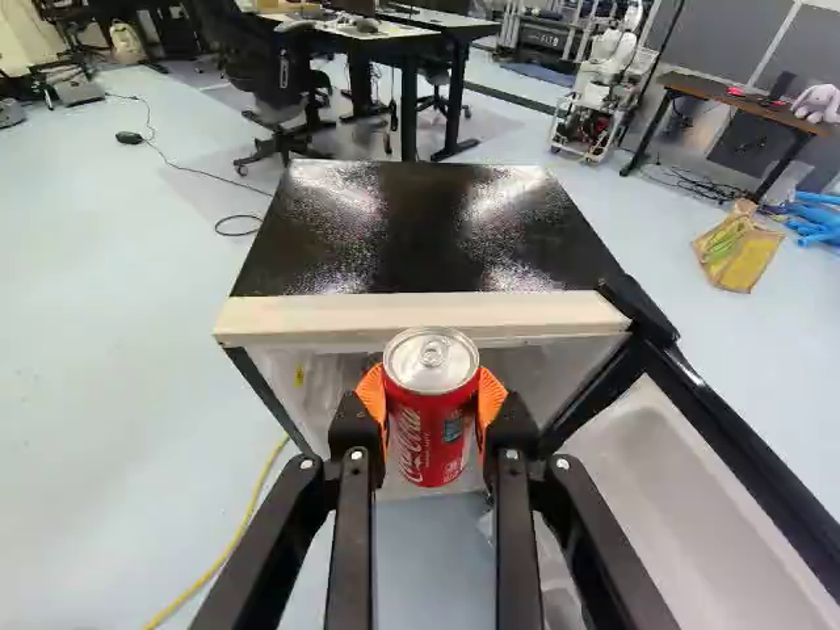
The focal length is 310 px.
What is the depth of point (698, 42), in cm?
221.7
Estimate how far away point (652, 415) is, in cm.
32.8
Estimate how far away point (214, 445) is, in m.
0.976
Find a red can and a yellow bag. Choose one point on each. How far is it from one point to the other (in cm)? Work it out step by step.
Red can: pixel (429, 364), depth ≈ 17.5 cm
Yellow bag: pixel (736, 250), depth ≈ 158.8 cm
Offset in the image plane ≈ 162.4 cm
Depth offset = 158.8 − 17.5 = 141.3 cm
Straight-line distance = √(offset in the image plane² + depth offset²) = √(162.4² + 141.3²) = 215.3 cm
